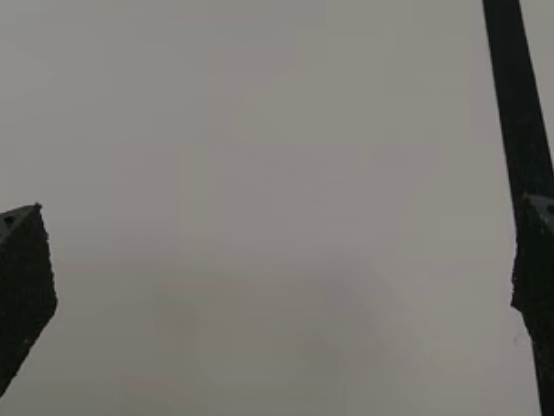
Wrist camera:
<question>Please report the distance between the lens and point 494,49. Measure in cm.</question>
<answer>Roughly 43.2 cm.</answer>
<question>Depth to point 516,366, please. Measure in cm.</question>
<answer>Its depth is about 29.6 cm.</answer>
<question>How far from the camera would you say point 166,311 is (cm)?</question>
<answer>It's roughly 32.4 cm from the lens.</answer>
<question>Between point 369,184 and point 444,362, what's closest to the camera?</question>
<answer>Looks like point 444,362.</answer>
